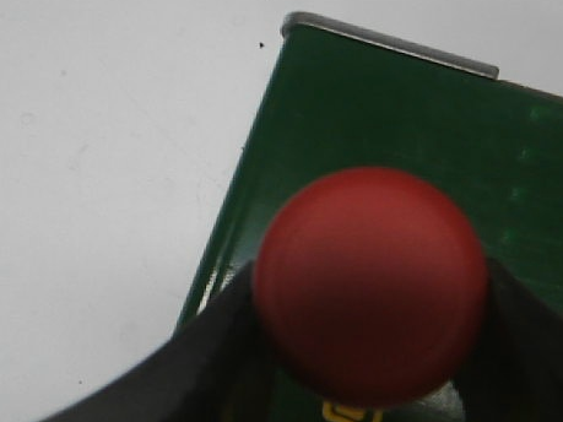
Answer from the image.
the red button near (369, 270) aperture needed ... 1.6 inches
viewer distance to the red button near (369, 270) ... 4.0 inches
